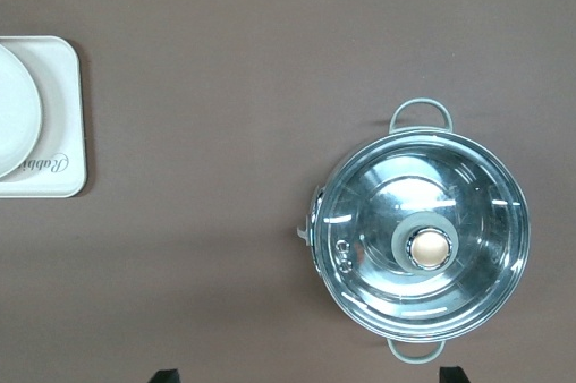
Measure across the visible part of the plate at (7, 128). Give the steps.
Actual span: about 16.9 cm
Opposite edges: (7, 50), (7, 173)
Span in the image = 173 - 50 = 123 px
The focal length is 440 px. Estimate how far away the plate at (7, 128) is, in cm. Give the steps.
Distance from the camera = focal length * actual span / span in the image = 440 * 16.9 / 123 = 60.5 cm
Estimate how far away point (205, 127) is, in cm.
61.1
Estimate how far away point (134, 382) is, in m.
0.658
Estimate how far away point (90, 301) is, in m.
0.645
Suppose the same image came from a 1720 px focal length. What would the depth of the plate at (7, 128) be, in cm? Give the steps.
Distance from the camera = focal length * actual span / span in the image = 1720 * 16.9 / 123 = 236.3 cm
